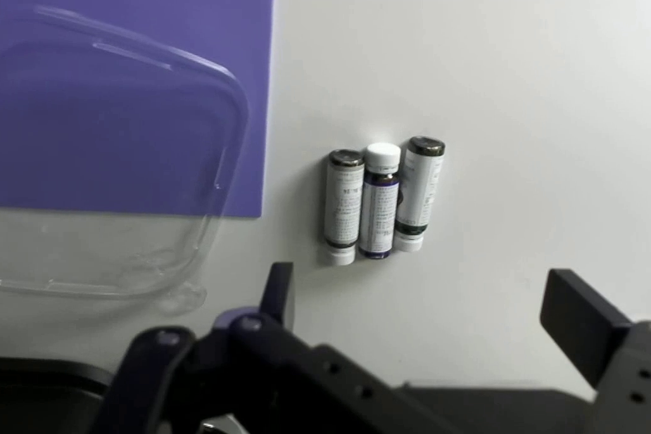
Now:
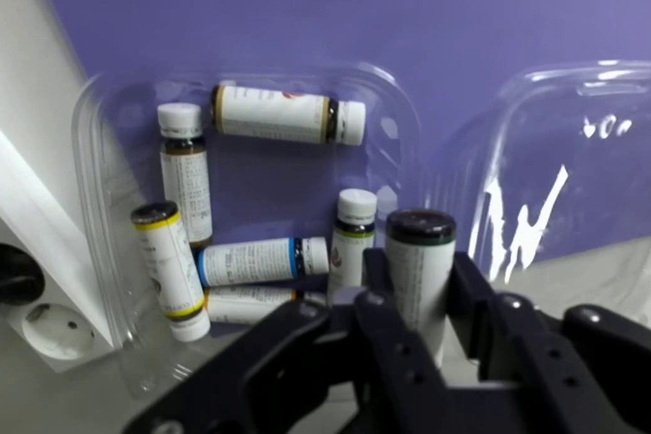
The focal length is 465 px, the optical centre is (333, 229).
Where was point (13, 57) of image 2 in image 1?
out of view
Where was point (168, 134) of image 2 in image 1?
out of view
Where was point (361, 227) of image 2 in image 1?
out of view
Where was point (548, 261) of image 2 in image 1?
[107, 212]
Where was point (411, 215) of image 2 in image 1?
moved
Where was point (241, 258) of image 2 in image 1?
out of view
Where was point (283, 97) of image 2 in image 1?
out of view
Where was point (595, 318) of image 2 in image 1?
on the gripper
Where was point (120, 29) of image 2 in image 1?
out of view
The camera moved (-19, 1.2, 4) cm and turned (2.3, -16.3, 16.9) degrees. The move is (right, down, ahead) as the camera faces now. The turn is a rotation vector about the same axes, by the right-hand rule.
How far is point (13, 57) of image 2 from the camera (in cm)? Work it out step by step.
Match in image 1: out of view, so can't triangulate
Depth by eye: about 24.0 cm
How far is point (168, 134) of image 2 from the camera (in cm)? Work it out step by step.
Match in image 1: out of view, so can't triangulate
Depth by eye: about 24.0 cm
